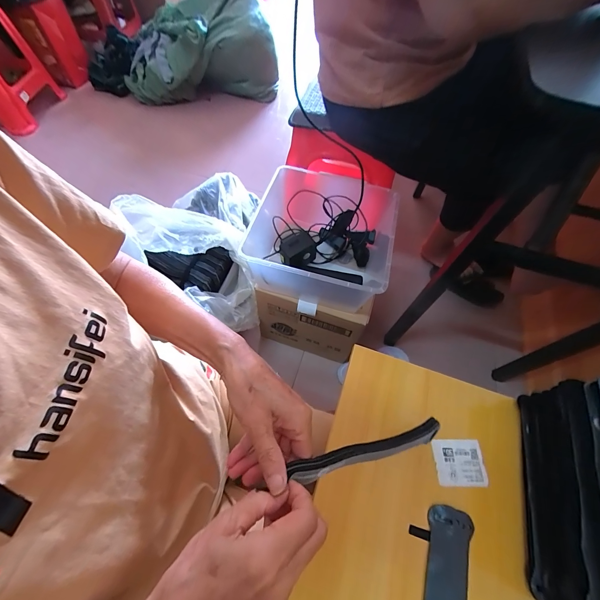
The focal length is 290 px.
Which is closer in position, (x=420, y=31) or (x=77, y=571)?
(x=77, y=571)

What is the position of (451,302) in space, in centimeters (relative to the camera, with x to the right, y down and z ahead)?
(54.4, 0.7, 105.0)

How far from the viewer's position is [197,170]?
5.909 ft

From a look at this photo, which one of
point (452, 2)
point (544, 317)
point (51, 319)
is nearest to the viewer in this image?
point (51, 319)

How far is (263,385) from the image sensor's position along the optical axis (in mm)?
250

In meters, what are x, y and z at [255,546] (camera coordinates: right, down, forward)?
(-0.029, 0.158, 0.188)

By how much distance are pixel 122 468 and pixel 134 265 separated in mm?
206

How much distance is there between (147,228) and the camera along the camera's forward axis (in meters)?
0.699

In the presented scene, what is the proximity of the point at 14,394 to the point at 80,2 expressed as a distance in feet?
8.737

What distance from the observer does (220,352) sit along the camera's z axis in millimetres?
267

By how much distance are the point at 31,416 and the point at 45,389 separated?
0.016 meters

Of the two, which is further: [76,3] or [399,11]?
[76,3]

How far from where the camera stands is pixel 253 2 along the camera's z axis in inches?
61.90

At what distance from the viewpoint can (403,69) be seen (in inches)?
21.29

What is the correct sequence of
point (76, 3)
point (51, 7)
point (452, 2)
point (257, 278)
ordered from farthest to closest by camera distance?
point (76, 3) > point (51, 7) > point (257, 278) > point (452, 2)

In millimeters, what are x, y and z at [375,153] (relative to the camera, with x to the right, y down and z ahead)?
(179, -348, 696)

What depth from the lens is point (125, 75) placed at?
5.304ft

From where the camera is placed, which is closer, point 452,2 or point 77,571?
point 77,571

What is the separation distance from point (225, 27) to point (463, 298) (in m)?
1.944

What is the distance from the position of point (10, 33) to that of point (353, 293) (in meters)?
2.062

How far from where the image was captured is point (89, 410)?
0.649ft

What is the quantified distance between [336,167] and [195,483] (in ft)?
2.564

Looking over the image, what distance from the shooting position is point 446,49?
1.717 ft
